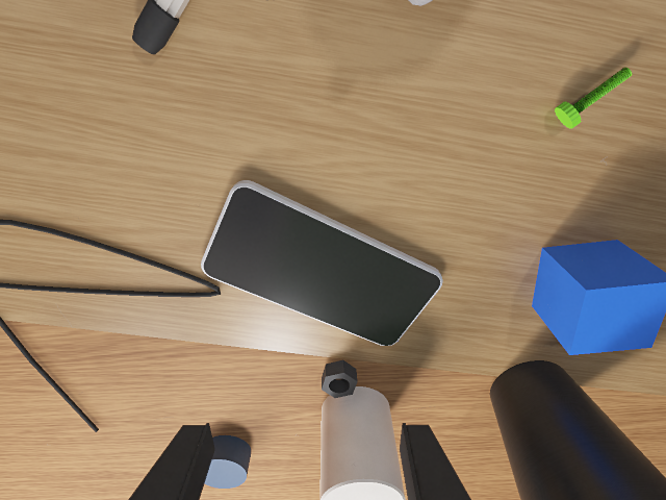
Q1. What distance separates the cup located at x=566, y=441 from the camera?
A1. 23.6 centimeters

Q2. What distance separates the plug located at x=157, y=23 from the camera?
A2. 17.4 centimeters

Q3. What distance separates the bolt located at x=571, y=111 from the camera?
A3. 19.6 centimeters

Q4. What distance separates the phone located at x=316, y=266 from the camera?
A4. 24.6 centimeters

